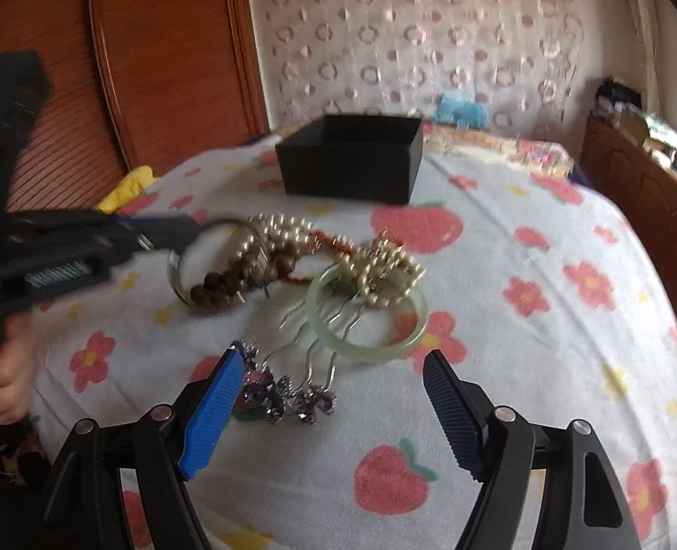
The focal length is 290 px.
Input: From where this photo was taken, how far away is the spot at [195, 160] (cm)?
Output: 44.0 centimeters
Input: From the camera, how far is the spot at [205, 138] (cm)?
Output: 102.0 centimeters
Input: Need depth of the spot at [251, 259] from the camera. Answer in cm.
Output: 17.8 centimeters
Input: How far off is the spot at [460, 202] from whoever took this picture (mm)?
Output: 256 millimeters
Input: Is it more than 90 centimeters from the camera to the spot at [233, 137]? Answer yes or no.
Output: yes
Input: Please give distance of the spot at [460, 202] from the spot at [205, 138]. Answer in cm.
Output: 112.2 centimeters
